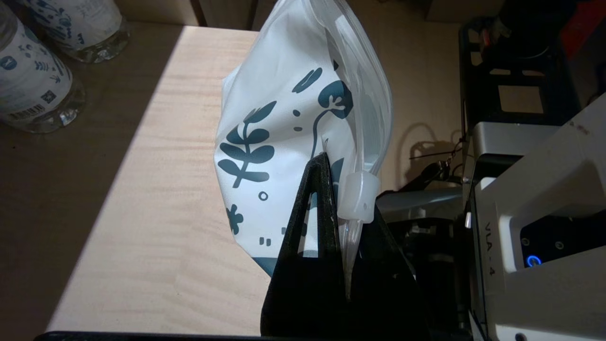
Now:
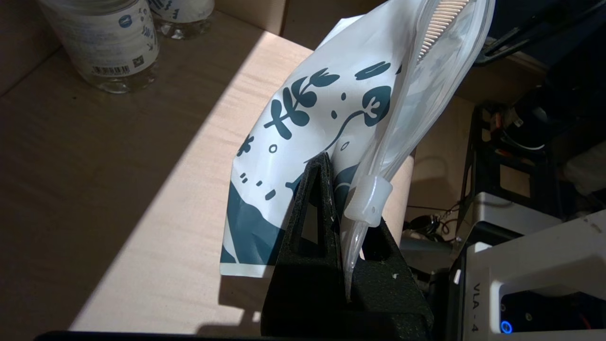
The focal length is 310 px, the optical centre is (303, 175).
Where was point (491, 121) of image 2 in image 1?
[479, 41]
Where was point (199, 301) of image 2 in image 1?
[149, 309]
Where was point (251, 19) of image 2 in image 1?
[167, 19]
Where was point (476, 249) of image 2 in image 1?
[482, 186]
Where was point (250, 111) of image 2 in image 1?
[178, 110]
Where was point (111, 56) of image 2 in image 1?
[17, 100]
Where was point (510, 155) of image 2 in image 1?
[509, 72]
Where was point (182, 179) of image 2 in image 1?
[120, 196]
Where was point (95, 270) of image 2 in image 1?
[50, 301]
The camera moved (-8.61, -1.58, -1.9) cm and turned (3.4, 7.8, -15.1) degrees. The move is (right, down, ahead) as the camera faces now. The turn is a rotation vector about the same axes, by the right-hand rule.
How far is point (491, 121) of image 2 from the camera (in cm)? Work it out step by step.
In image 1: (479, 41)
Lens distortion: small
With the camera's turn undone = (479, 41) rotated by (-3.4, -7.8, 15.1) degrees = (448, 111)
Disparity in x = 448 - 491 = -43 px
Pixels from centre = 448 - 303 = 145 px
Depth = (focal length * move right - pixels from centre * move ahead) / disparity = (310 * (-8.61) - 145 * (-1.9)) / (-43) = (-2669.1 - (-275.5)) / (-43) = -2393.6 / (-43) = 55.7 cm
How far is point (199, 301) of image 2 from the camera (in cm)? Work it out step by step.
In image 1: (149, 309)
Lens distortion: small
With the camera's turn undone = (149, 309) rotated by (-3.4, -7.8, 15.1) degrees = (51, 288)
Disparity in x = 51 - 199 = -148 px
Pixels from centre = 51 - 303 = -252 px
Depth = (focal length * move right - pixels from centre * move ahead) / disparity = (310 * (-8.61) - (-252) * (-1.9)) / (-148) = (-2669.1 - 478.8) / (-148) = -3147.9 / (-148) = 21.3 cm
